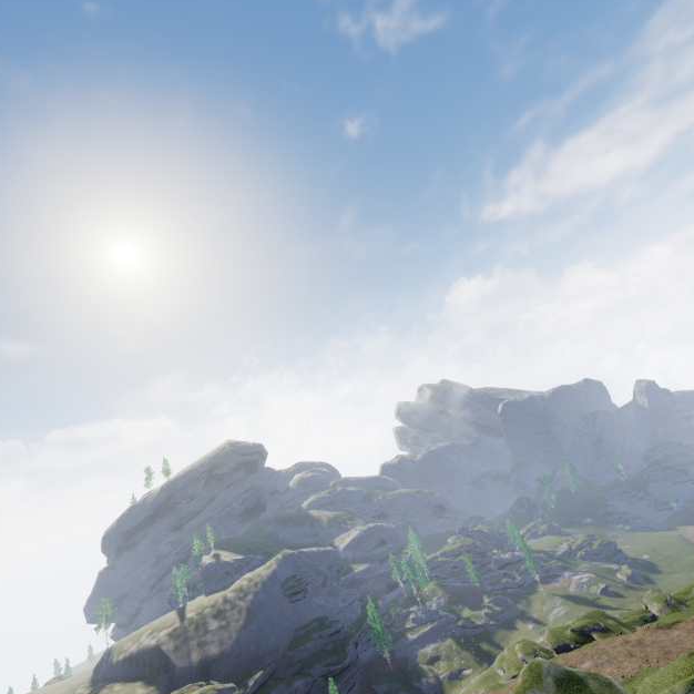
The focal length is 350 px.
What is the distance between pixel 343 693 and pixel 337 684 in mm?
1979

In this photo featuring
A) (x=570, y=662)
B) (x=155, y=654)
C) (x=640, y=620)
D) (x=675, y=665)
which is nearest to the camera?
(x=675, y=665)

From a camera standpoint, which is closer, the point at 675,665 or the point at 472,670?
the point at 675,665

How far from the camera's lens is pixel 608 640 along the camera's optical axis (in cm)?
4344

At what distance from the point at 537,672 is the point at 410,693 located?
217 feet

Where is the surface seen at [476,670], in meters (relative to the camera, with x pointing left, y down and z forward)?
(-28.46, 70.83, 78.12)

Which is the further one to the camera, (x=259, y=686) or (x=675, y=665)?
(x=259, y=686)

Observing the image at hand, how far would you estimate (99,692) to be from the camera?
253 feet

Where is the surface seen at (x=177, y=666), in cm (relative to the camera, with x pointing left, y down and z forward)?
(3635, 6847, 7652)

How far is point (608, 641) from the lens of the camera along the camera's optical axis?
4322 centimetres

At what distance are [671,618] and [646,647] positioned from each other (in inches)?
398

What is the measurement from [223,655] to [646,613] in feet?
265

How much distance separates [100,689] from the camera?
7871cm

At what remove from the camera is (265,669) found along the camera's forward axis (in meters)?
76.6

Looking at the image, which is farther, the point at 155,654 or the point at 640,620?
the point at 155,654

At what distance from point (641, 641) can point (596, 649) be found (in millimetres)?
5098

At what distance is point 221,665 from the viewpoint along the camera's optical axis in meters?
76.6

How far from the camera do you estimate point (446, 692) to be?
250 feet

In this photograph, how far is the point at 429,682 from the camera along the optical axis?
255 feet

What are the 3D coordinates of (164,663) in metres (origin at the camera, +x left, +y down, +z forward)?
(40.01, 69.14, 78.09)

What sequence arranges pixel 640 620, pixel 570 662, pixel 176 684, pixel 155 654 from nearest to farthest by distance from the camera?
1. pixel 570 662
2. pixel 640 620
3. pixel 176 684
4. pixel 155 654

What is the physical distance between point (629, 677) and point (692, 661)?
58.9 feet

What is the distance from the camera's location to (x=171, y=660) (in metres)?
77.8
